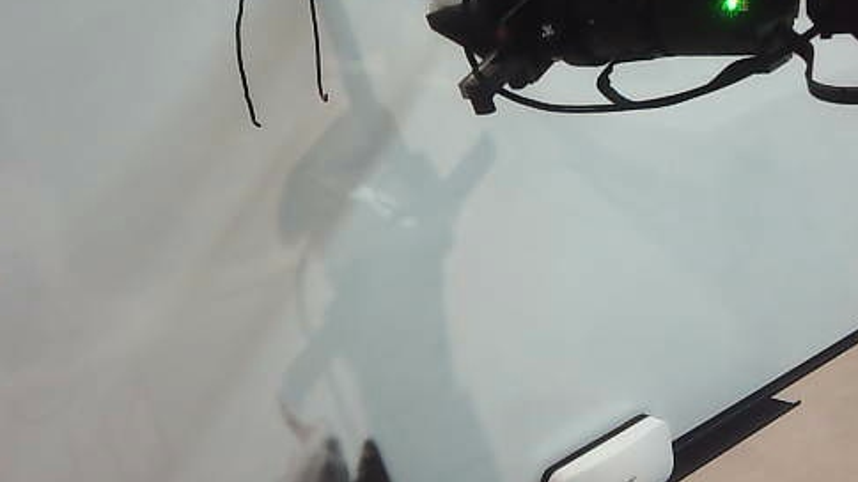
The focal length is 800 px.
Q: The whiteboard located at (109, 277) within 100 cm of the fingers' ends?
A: Yes
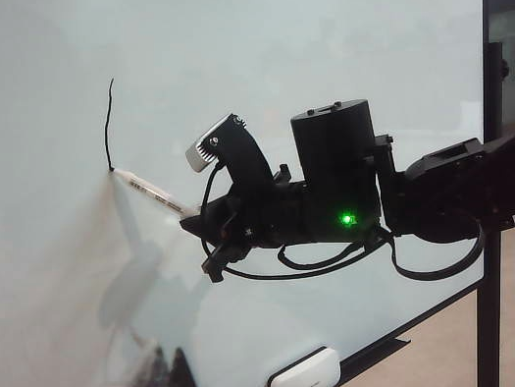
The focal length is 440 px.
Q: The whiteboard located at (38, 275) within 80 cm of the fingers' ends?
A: Yes
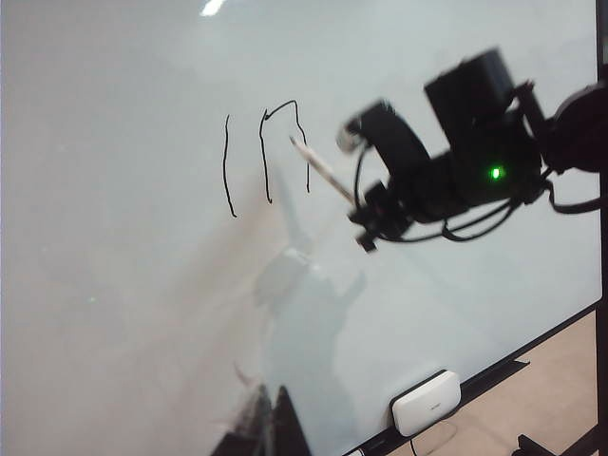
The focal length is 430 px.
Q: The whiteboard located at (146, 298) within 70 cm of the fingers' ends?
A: Yes
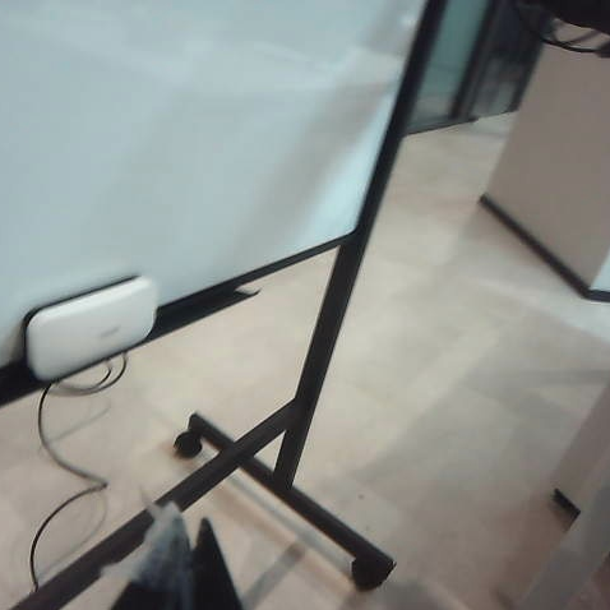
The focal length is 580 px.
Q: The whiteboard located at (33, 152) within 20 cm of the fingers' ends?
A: No
